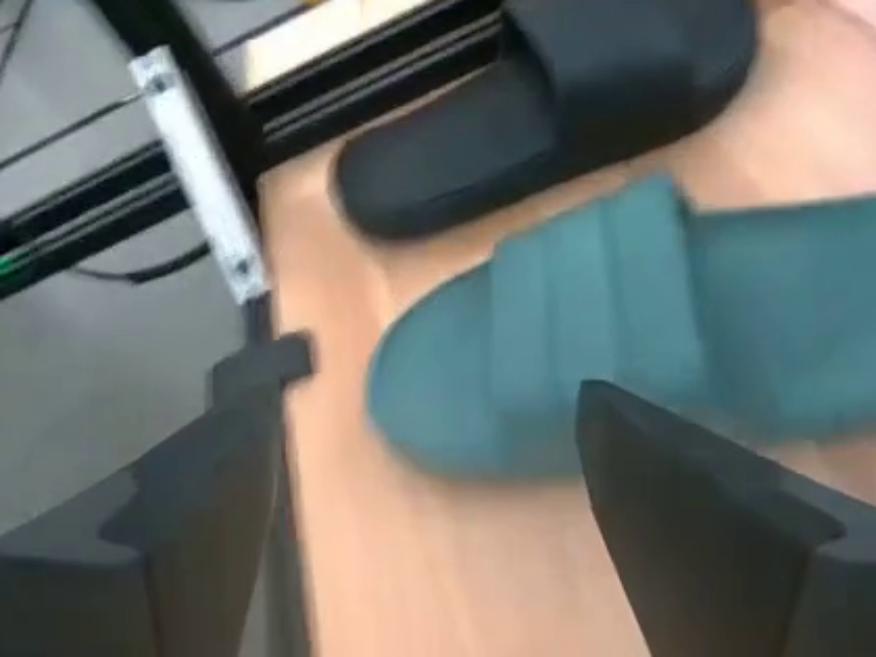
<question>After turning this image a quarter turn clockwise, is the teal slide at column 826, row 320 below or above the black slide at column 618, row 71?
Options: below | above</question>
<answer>below</answer>
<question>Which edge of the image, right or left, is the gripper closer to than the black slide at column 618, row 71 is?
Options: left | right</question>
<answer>left</answer>
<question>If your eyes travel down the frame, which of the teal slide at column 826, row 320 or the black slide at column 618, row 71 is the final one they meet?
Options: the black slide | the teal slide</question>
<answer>the teal slide</answer>
